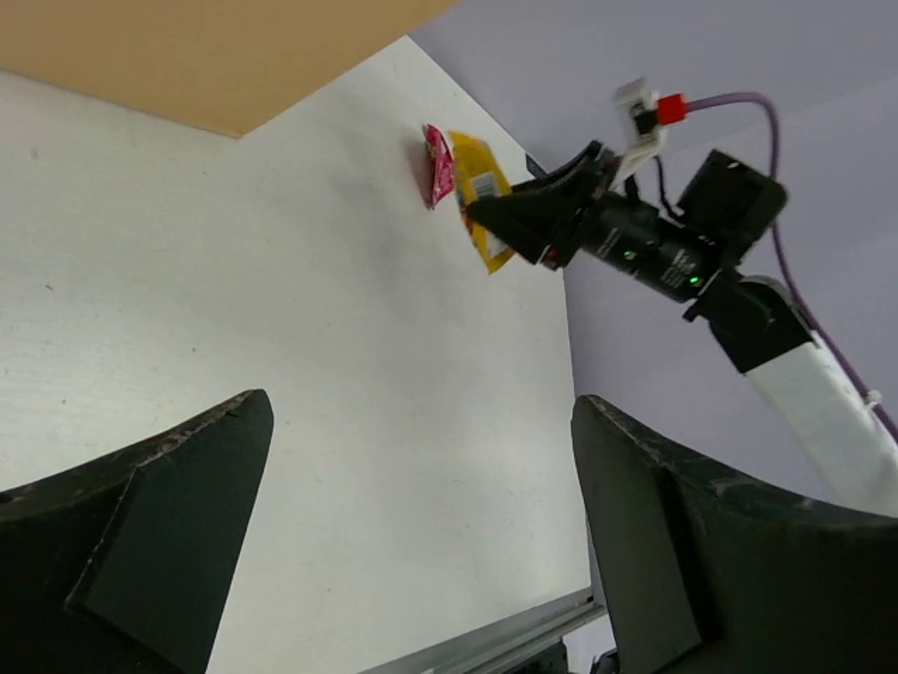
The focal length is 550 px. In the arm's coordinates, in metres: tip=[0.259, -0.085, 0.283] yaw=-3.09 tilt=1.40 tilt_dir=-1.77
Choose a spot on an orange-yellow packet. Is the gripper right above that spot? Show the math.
Orange-yellow packet: pixel (481, 179)
Going straight down, the gripper lands at: (28, 479)
Offset right in the image ≈ 0.229 m
Offset up in the image ≈ 0.275 m
Image right, in the arm's axes = (cos(yaw), sin(yaw)) = (cos(-3.09), sin(-3.09)) = (-0.999, -0.052)
Image up, in the arm's axes = (-sin(yaw), cos(yaw)) = (0.052, -0.999)
Move = offset right × image right + offset up × image up = 0.229 × (-0.999, -0.052) + 0.275 × (0.052, -0.999) = (-0.214, -0.287) m
Goal = tip + move = (0.259, -0.085) + (-0.214, -0.287) = (0.045, -0.372) m
Distance to move = √((-0.214)² + (-0.287)²) = 0.358 m
Lined up (within 0.02 m)? 0.358 ≥ 0.02, so no
